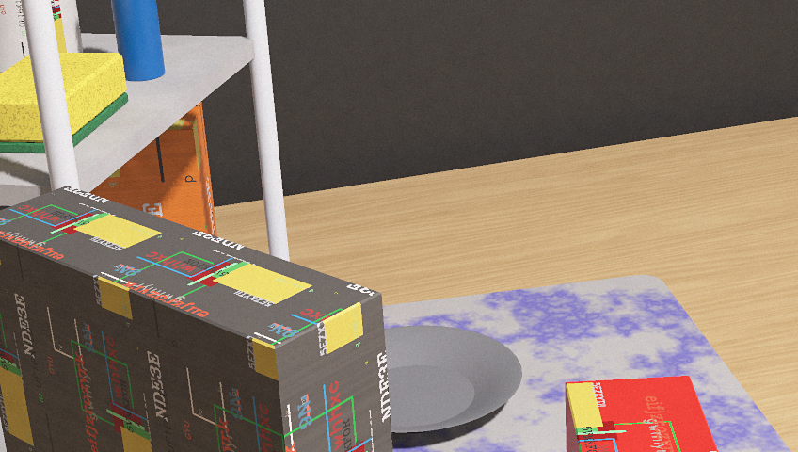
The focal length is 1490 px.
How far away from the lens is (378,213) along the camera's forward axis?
1391 millimetres

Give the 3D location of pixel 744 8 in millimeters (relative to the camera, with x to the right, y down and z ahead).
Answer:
(360, -227, 1550)

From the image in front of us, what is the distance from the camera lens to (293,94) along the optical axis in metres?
1.45

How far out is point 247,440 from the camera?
1.778ft

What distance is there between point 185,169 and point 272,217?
0.323 feet

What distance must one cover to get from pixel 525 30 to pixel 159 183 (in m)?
0.51

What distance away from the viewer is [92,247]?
0.60 meters

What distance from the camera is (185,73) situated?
939mm

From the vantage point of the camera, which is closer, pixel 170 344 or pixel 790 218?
pixel 170 344

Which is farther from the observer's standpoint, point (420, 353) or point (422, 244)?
point (422, 244)

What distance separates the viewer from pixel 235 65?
97.6cm

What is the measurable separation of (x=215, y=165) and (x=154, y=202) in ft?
1.11

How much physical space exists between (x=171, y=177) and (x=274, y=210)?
107mm

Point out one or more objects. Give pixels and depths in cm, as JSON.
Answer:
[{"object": "sponge", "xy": [84, 93], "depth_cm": 83.1}]

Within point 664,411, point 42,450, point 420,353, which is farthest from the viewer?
point 420,353

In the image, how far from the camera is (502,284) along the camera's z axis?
1232 millimetres

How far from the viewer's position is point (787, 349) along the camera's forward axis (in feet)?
3.61

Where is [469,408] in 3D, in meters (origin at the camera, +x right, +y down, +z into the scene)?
(0.049, 0.127, 1.037)
